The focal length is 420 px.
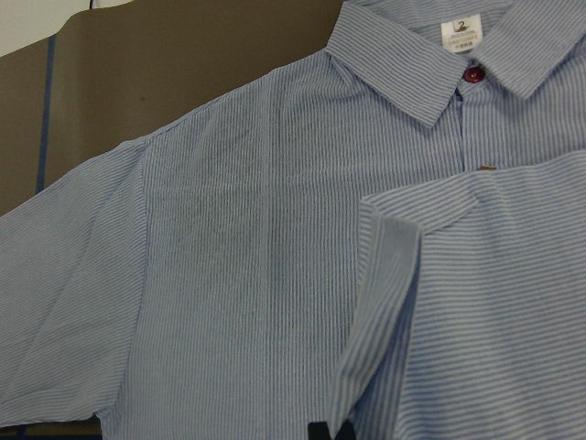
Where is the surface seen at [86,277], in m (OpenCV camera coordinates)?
(-0.176, 0.050, 0.359)

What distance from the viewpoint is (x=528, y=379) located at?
0.217 metres

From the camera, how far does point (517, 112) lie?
0.265 metres

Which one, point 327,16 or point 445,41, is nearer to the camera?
point 445,41

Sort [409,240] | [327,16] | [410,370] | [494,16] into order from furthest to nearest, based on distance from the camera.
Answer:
[327,16]
[494,16]
[410,370]
[409,240]

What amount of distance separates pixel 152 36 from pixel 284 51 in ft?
0.471

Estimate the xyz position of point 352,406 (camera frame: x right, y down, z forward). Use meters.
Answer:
(0.023, 0.074, 0.167)

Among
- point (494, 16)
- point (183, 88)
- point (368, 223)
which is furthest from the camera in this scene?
point (183, 88)

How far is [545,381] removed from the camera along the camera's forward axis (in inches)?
8.50

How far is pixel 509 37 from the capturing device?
275 millimetres

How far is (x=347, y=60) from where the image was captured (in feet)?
1.019

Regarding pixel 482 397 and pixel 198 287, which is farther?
pixel 198 287

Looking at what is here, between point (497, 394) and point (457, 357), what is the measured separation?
2.5 centimetres

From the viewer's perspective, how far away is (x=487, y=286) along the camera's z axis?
240 mm

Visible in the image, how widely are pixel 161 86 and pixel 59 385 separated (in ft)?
0.875

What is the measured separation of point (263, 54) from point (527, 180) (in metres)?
0.222

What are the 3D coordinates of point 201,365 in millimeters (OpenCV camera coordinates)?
(-66, 104, 302)

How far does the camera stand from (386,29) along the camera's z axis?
304 mm

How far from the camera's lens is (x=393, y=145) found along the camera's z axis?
29.0cm

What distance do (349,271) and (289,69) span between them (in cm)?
16.8

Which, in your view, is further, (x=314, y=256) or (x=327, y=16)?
(x=327, y=16)

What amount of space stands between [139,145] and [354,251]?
0.216 meters

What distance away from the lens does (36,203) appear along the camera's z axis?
1.316ft
